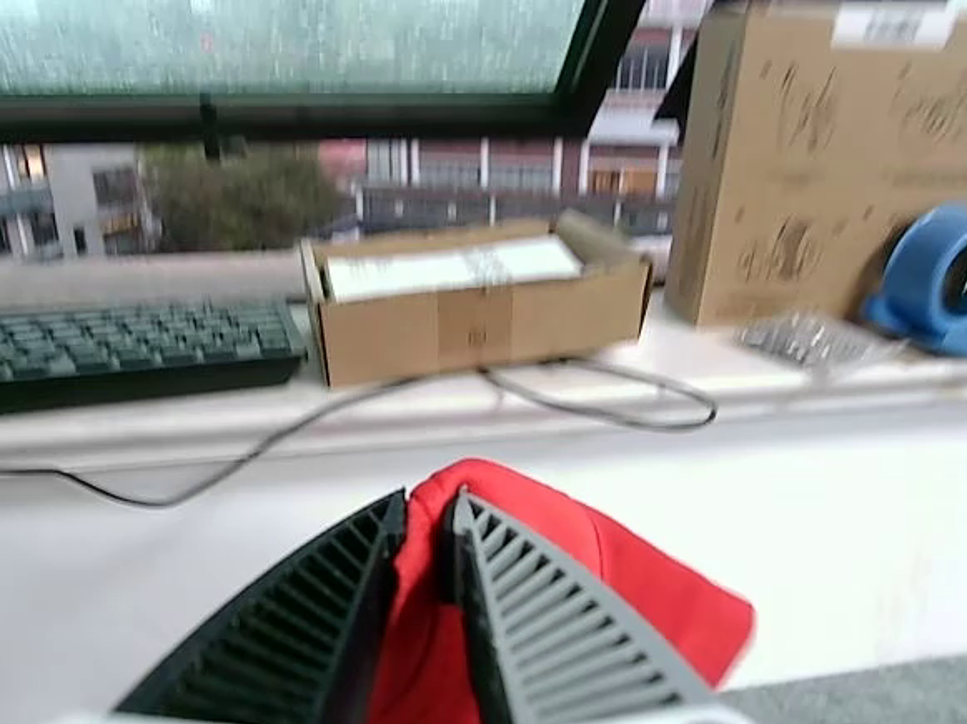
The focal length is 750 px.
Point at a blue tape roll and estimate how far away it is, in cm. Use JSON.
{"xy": [939, 277], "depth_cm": 45.5}
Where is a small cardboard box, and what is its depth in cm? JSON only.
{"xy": [480, 308], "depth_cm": 40.7}
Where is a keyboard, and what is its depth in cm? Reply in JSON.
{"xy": [105, 343], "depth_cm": 40.1}
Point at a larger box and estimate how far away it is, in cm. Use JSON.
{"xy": [828, 150], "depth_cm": 46.5}
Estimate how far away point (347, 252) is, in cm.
48.0
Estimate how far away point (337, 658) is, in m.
0.09
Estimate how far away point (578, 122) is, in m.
0.88
